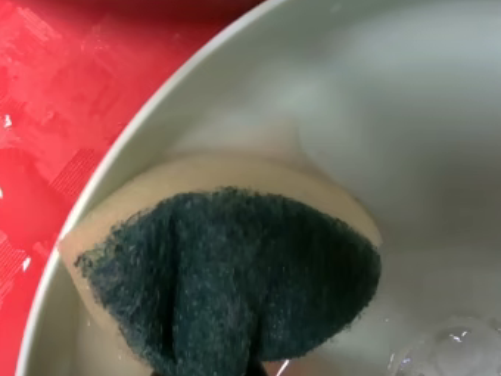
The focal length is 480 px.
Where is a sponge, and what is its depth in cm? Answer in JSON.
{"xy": [223, 255], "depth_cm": 7.5}
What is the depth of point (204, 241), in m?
0.075
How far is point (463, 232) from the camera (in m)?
0.106
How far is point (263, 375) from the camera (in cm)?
7.9
